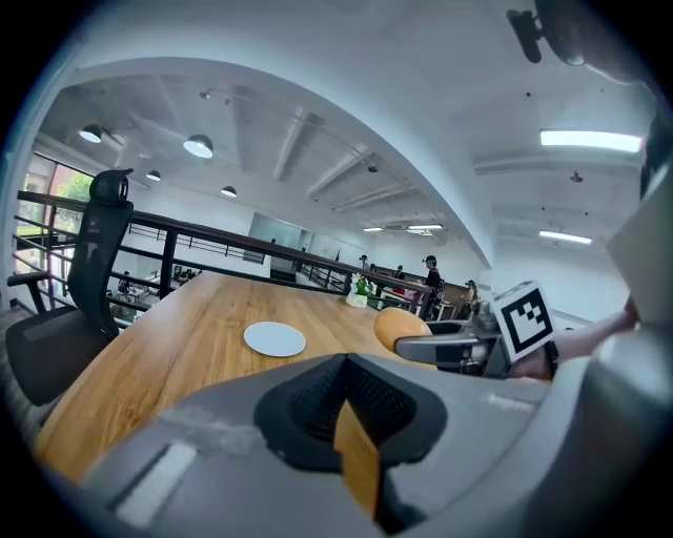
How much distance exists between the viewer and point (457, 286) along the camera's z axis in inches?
165.46

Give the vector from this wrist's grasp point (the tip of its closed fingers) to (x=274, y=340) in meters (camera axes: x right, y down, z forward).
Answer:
(-0.163, 0.119, 0.245)

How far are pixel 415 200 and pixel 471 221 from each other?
1940 millimetres

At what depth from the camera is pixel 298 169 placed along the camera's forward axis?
174.47 inches

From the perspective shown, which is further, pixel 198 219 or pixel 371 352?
pixel 198 219

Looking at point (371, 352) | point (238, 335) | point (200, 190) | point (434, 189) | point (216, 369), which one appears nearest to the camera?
point (216, 369)

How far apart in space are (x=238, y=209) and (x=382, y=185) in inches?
184.30

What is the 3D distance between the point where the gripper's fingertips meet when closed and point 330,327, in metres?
0.468

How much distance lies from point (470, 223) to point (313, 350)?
3.167 m

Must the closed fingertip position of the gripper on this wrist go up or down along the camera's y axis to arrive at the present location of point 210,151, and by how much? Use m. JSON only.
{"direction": "up", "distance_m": 1.935}

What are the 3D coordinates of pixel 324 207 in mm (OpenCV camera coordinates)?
(-545, -2446, 5868)

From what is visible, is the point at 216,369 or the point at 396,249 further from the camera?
the point at 396,249

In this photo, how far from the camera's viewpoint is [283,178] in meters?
5.010

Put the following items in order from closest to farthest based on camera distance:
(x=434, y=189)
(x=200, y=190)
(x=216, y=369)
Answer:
1. (x=216, y=369)
2. (x=434, y=189)
3. (x=200, y=190)

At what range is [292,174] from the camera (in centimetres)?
477.0

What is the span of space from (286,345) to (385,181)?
4361 mm

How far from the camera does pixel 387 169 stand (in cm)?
299.2

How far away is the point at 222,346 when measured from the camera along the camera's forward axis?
27.1 centimetres

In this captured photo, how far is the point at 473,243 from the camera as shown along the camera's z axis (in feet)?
8.336

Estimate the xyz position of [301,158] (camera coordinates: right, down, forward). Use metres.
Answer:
(-1.042, -3.160, 3.839)

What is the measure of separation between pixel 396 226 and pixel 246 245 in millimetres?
5154

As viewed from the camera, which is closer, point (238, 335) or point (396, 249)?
point (238, 335)

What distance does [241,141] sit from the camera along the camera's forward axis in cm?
324.3

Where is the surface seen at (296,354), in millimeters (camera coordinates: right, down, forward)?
(-99, 197, 339)

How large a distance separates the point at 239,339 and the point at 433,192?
220.9cm

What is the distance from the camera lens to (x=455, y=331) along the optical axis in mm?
204

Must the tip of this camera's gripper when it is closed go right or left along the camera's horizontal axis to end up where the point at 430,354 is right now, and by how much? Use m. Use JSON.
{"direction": "right", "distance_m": 0.097}
